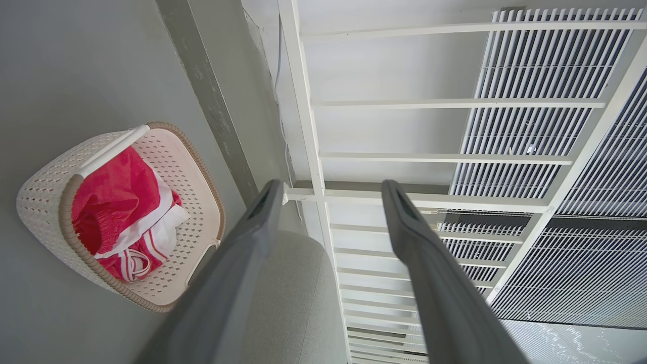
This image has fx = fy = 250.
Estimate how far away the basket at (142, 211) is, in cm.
40.6
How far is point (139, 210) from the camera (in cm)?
41.4
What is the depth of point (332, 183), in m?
1.27
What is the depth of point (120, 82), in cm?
43.9
